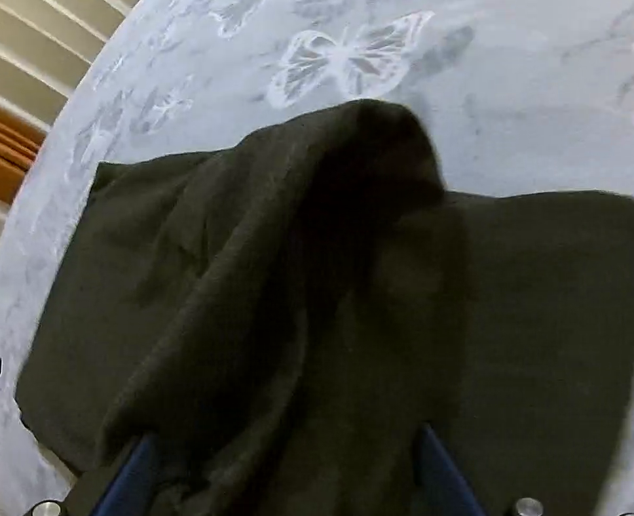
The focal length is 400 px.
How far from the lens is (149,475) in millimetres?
90

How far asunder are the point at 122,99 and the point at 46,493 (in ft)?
1.476

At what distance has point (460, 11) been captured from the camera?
0.673ft

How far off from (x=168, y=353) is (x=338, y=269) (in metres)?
0.068

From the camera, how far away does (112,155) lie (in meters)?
0.372

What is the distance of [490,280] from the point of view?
0.127 m

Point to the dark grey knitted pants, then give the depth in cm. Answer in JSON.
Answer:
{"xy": [350, 319], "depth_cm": 13.9}

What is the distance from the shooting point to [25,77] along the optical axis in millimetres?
1128

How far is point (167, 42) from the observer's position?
0.461 meters

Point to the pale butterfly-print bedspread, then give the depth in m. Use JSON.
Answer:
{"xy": [515, 23], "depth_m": 0.179}

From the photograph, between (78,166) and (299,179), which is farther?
(78,166)

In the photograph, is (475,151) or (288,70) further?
(288,70)

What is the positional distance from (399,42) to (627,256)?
0.177 meters

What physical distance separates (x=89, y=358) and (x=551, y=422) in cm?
23.1

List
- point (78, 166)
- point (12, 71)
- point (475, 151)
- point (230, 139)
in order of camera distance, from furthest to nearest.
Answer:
point (12, 71), point (78, 166), point (230, 139), point (475, 151)

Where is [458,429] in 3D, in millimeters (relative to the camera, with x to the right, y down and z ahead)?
(44, 51, 110)

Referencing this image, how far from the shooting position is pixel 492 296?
12.4 cm

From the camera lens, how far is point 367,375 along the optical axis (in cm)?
12.8

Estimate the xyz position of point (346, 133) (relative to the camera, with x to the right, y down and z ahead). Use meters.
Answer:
(0.010, -0.040, 0.125)
